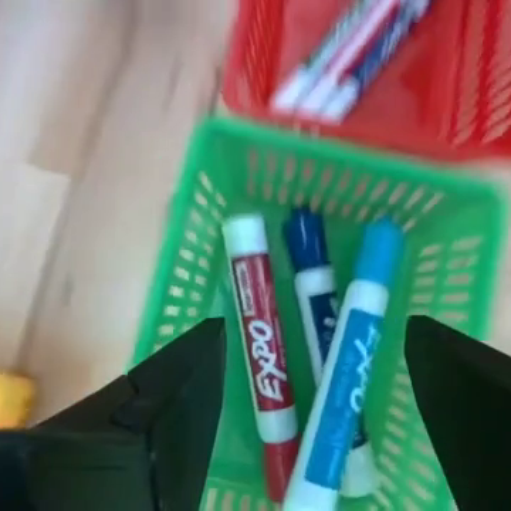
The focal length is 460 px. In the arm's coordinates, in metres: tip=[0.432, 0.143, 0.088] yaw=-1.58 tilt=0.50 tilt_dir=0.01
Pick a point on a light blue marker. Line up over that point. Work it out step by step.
Light blue marker: at (347, 372)
Going straight down, the gripper lands at: (305, 335)
Gap right in the image ~ 0.015 m
Gap up in the image ~ -0.015 m
Image right, in the arm's axes = (cos(yaw), sin(yaw)) = (cos(-1.58), sin(-1.58)) = (-0.009, -1.000)
Image up, in the arm's axes = (-sin(yaw), cos(yaw)) = (1.000, -0.009)
Move = gap right * image right + gap up * image up = 0.015 * (-0.009, -1.000) + (-0.015) * (1.000, -0.009) = (-0.015, -0.015) m
Goal = tip + move = (0.432, 0.143) + (-0.015, -0.015) = (0.417, 0.128) m
Distance to move = sqrt((-0.015)**2 + (-0.015)**2) = 0.021 m
Lined up already (within 0.02 m)? 0.021 >= 0.02, so no
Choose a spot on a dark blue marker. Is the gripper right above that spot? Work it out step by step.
Dark blue marker: at (310, 273)
Going straight down, the gripper lands at: (305, 335)
Gap right in the image ~ 0.002 m
Gap up in the image ~ 0.026 m
Image right, in the arm's axes = (cos(yaw), sin(yaw)) = (cos(-1.58), sin(-1.58)) = (-0.009, -1.000)
Image up, in the arm's axes = (-sin(yaw), cos(yaw)) = (1.000, -0.009)
Move = gap right * image right + gap up * image up = 0.002 * (-0.009, -1.000) + 0.026 * (1.000, -0.009) = (0.026, -0.002) m
Goal = tip + move = (0.432, 0.143) + (0.026, -0.002) = (0.458, 0.141) m
Distance to move = sqrt(0.026**2 + (-0.002)**2) = 0.026 m
Lined up (within 0.02 m)? 0.026 >= 0.02, so no
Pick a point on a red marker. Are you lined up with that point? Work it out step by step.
Red marker: at (253, 348)
Going straight down, the gripper lands at: (305, 335)
Gap right in the image ~ -0.022 m
Gap up in the image ~ -0.005 m
Image right, in the arm's axes = (cos(yaw), sin(yaw)) = (cos(-1.58), sin(-1.58)) = (-0.009, -1.000)
Image up, in the arm's axes = (-sin(yaw), cos(yaw)) = (1.000, -0.009)
Move = gap right * image right + gap up * image up = -0.022 * (-0.009, -1.000) + (-0.005) * (1.000, -0.009) = (-0.005, 0.022) m
Goal = tip + move = (0.432, 0.143) + (-0.005, 0.022) = (0.427, 0.165) m
Distance to move = sqrt((-0.005)**2 + 0.022**2) = 0.023 m
Lined up (within 0.02 m)? 0.023 >= 0.02, so no
